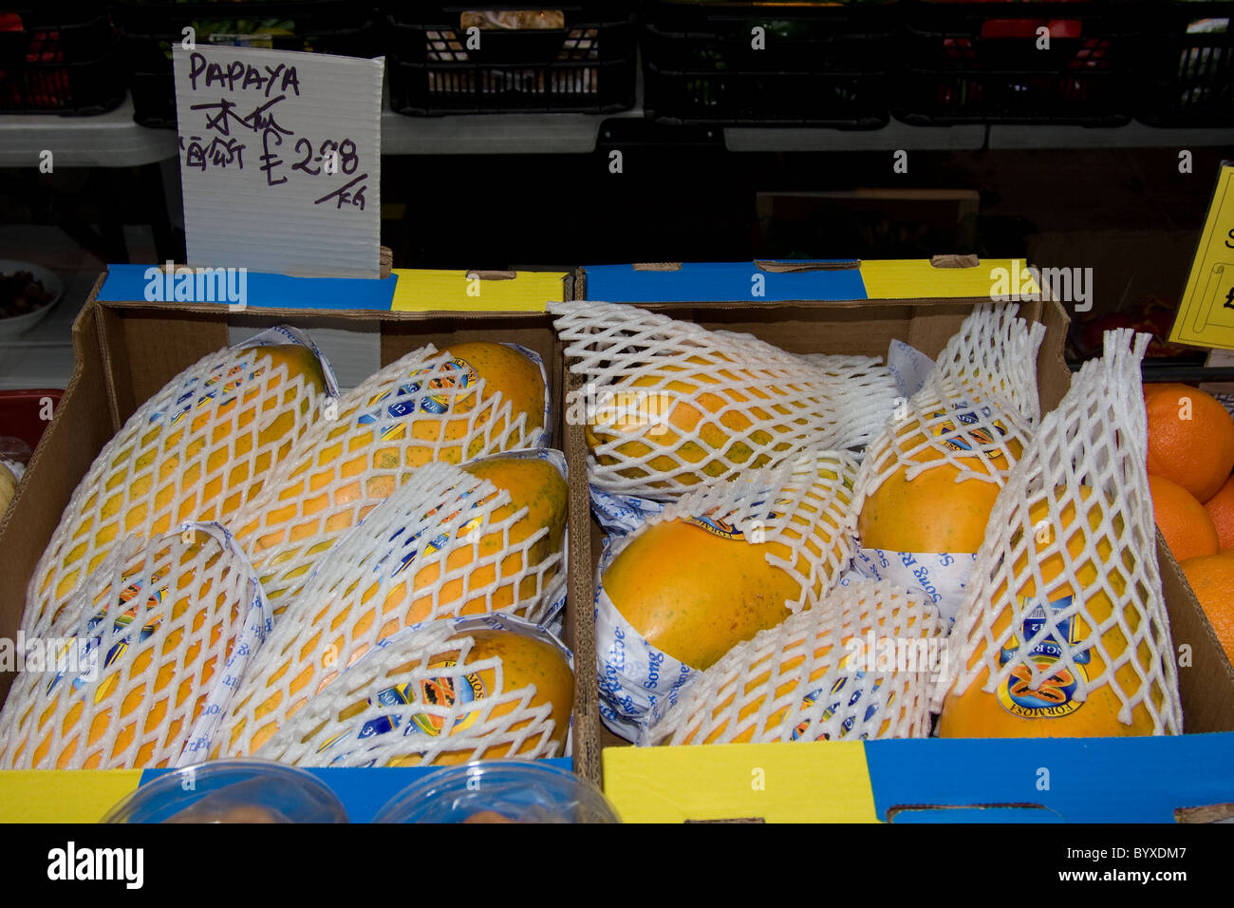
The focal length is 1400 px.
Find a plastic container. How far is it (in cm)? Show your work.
Position in the image: (231, 797)
Endpoints: (102, 820), (332, 794)
Size in pixels = √((332 - 102)² + (820 - 794)²) = 231 px
Actual size ≈ 10.9 cm
Depth = focal length × actual size / size in pixels = 1400 × 10.9 / 231 = 66.1 cm
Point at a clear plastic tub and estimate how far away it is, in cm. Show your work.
Position in the image: (498, 797)
Endpoints: (378, 812), (605, 797)
Size in pixels = √((605 - 378)² + (812 - 797)²) = 227 px
Actual size ≈ 10.8 cm
Depth = focal length × actual size / size in pixels = 1400 × 10.8 / 227 = 66.6 cm
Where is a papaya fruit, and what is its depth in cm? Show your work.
Position in the image: (411, 596)
Endpoints: (231, 710), (564, 496)
Size in pixels = √((564 - 231)² + (710 - 496)²) = 396 px
Actual size ≈ 23.6 cm
Depth = focal length × actual size / size in pixels = 1400 × 23.6 / 396 = 83.4 cm
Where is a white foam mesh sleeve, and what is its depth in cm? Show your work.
Position in the image: (1087, 547)
Endpoints: (1073, 695), (1110, 332)
Size in pixels = √((1110 - 1073)² + (695 - 332)²) = 365 px
Actual size ≈ 22.0 cm
Depth = focal length × actual size / size in pixels = 1400 × 22.0 / 365 = 84.4 cm
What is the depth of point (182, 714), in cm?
78.6
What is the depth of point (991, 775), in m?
0.730
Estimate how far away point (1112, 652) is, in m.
0.810
